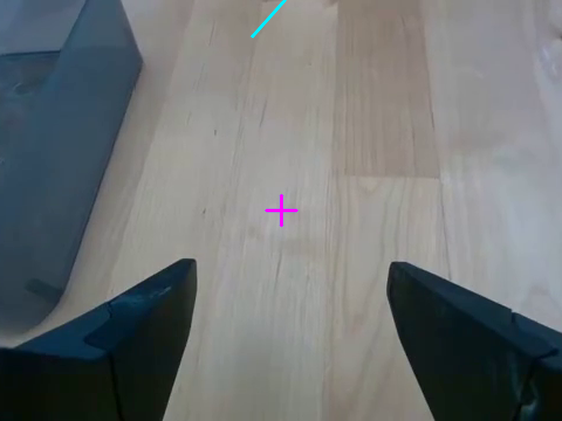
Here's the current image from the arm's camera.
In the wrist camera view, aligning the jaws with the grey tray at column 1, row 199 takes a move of 95mm to the left and 16mm up.
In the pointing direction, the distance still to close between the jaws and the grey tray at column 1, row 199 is 26mm.
